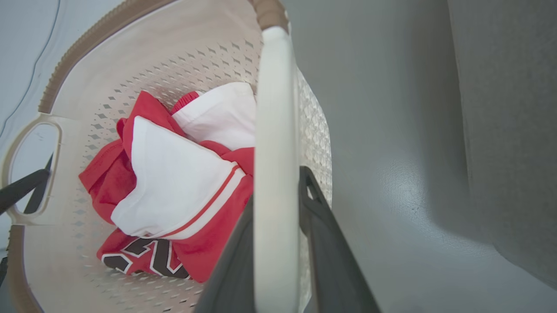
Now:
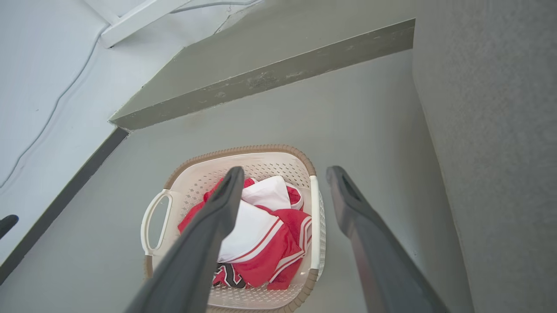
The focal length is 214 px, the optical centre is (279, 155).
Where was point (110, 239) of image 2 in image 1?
hidden
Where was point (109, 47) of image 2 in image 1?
out of view
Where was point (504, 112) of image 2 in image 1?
out of view
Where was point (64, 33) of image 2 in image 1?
out of view
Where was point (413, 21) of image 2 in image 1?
out of view
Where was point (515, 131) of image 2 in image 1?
out of view
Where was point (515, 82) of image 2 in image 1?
out of view
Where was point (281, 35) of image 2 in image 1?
out of view
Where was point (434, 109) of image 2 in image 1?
out of view
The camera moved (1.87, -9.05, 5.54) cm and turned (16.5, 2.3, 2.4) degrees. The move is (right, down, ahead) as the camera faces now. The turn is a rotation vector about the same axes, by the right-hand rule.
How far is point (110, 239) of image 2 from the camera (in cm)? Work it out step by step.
Match in image 1: hidden, so can't triangulate
Depth by eye ≈ 59.9 cm
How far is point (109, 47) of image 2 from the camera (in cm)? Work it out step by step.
Match in image 1: out of view, so can't triangulate
Depth by eye ≈ 63.2 cm
